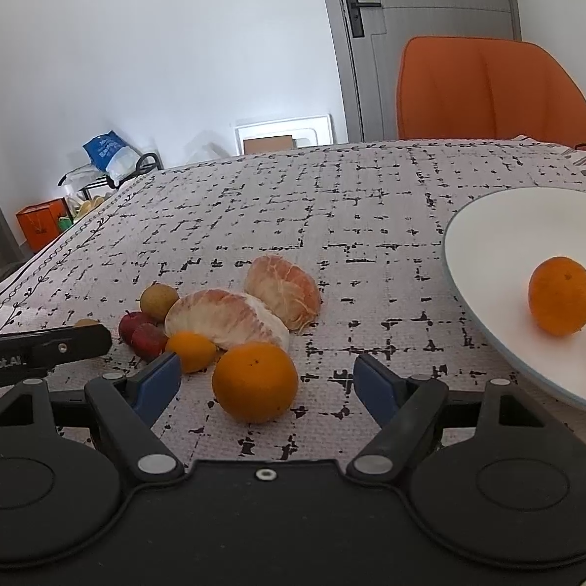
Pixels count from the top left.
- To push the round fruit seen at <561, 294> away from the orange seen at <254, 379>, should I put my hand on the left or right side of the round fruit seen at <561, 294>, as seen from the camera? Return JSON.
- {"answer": "left"}
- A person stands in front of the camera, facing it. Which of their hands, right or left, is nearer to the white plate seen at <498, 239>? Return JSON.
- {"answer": "left"}
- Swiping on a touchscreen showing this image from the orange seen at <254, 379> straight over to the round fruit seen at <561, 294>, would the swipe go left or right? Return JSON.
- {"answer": "right"}
